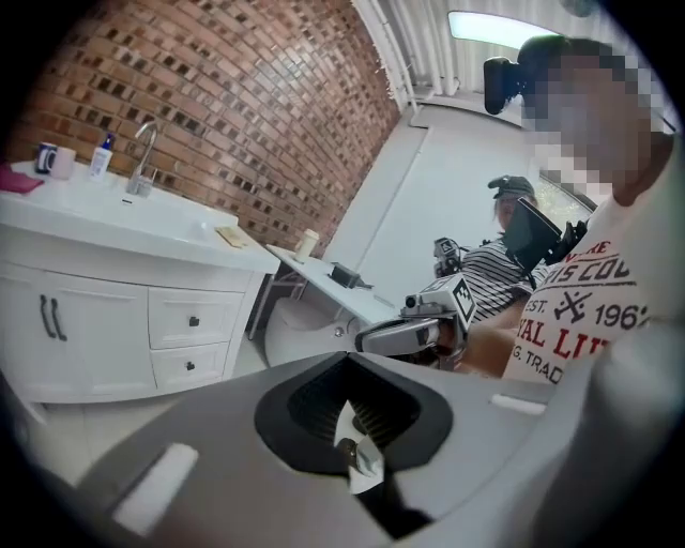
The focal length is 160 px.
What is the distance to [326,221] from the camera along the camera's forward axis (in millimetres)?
1505

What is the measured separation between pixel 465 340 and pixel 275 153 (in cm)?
124.1

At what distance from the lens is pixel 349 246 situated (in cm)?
154.7

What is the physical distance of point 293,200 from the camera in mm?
1143

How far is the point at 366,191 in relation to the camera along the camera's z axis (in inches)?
61.35

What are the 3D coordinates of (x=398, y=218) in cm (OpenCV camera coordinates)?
(49.4, -47.6, 138.7)

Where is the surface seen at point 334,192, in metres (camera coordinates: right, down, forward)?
(-0.090, -0.727, 1.391)

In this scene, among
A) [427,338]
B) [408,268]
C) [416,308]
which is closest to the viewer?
[427,338]

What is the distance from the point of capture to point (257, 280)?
564mm

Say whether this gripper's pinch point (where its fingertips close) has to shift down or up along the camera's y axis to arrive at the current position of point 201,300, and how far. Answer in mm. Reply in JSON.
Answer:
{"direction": "down", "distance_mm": 41}

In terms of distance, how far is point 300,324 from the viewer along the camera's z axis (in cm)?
97.8

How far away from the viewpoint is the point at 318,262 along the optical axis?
129.8 cm

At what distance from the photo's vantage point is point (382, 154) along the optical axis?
1.541m

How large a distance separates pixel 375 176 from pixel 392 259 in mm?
925

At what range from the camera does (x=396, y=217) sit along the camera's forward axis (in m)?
1.395

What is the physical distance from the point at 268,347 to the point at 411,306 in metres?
1.115

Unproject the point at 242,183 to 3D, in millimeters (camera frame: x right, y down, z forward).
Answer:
(-613, -529, 809)

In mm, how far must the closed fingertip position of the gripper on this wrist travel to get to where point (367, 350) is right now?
98

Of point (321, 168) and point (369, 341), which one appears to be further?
point (321, 168)

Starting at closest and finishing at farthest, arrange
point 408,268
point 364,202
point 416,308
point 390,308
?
point 416,308 → point 390,308 → point 408,268 → point 364,202

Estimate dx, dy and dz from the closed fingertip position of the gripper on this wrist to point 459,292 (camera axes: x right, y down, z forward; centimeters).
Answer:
(15.7, -2.2, 9.2)

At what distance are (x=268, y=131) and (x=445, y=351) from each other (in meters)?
1.254

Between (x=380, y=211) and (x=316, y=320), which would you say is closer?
(x=316, y=320)

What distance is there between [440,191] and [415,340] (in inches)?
61.51

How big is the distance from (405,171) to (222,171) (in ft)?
5.051

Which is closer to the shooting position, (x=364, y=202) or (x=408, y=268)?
(x=408, y=268)

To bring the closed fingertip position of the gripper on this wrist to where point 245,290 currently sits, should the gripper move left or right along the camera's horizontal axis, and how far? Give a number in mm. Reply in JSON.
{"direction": "left", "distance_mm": 371}
